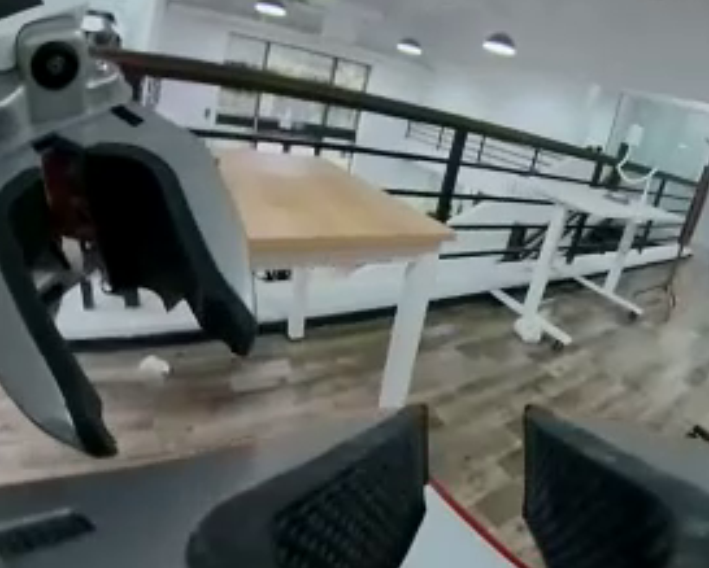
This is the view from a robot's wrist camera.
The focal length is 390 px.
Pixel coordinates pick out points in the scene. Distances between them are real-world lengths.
point (164, 372) to point (144, 112) dist	5 feet
point (144, 366) to point (660, 403) dist	7 feet
point (702, 379) to point (523, 328) dist	4 feet
measured depth of point (702, 379)	5 feet
point (164, 372) z-depth	5 feet
depth of point (660, 403)	5 feet
distant one of point (144, 366), point (523, 328)	Point (523, 328)
